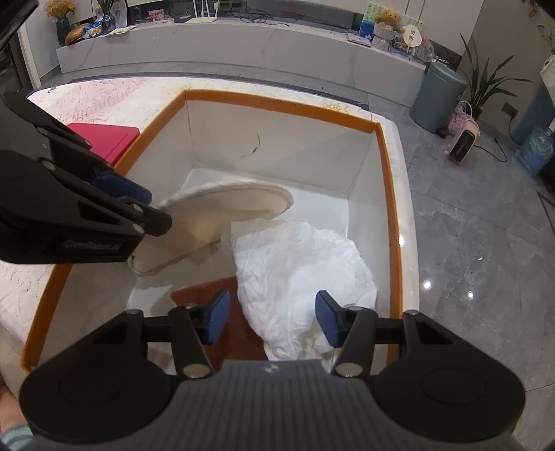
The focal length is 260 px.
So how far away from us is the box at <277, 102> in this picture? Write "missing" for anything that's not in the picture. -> 8.7 inches
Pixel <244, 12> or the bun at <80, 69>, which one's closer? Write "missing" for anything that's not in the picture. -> missing
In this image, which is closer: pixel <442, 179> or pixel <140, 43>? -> Pixel <442, 179>
